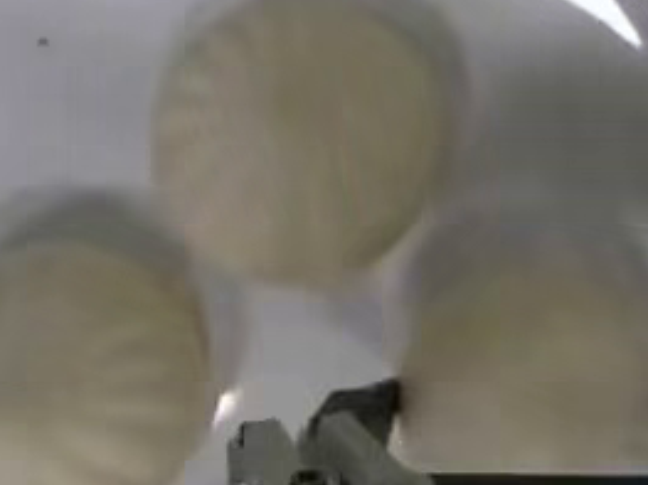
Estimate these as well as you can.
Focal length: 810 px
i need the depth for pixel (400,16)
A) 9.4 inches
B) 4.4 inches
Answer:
A) 9.4 inches
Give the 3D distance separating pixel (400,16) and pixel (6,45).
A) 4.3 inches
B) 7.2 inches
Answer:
A) 4.3 inches
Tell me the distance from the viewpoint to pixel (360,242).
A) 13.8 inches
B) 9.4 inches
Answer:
B) 9.4 inches
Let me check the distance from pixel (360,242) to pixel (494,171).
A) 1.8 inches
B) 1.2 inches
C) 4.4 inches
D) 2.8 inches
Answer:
A) 1.8 inches
